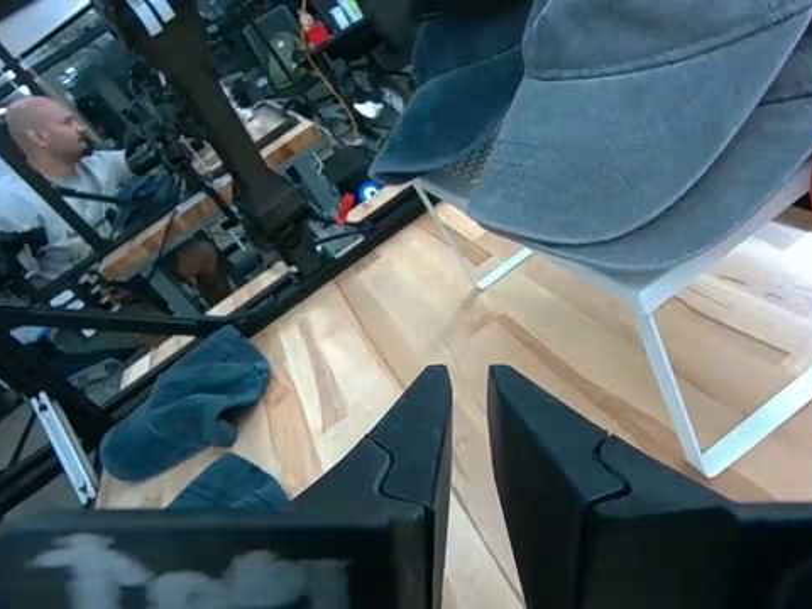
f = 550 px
Which is further off, the grey hat seen at (x=650, y=70) or the grey cap seen at (x=469, y=65)?
The grey cap.
At what distance from the camera does the blue hat seen at (x=213, y=383) appear, in centimetres?
65.2 centimetres.
The length of the blue hat seen at (x=213, y=383) is what, in centimetres?
20.9 centimetres.
